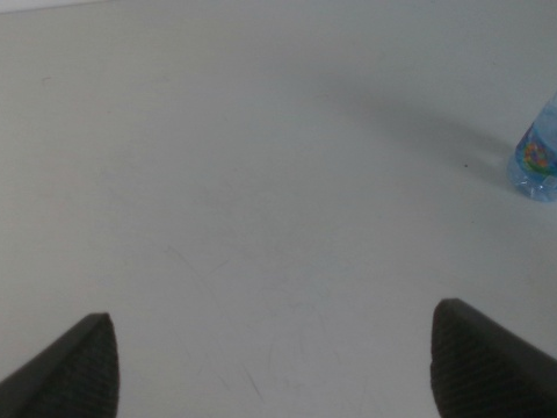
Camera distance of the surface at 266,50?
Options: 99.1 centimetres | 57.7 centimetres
57.7 centimetres

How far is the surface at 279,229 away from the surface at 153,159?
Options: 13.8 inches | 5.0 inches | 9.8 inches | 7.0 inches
5.0 inches

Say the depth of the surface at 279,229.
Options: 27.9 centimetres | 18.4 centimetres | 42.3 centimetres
42.3 centimetres

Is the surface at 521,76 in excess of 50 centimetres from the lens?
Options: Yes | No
Yes

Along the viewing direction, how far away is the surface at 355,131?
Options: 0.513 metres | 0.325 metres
0.513 metres

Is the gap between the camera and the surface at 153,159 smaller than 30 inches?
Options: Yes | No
Yes

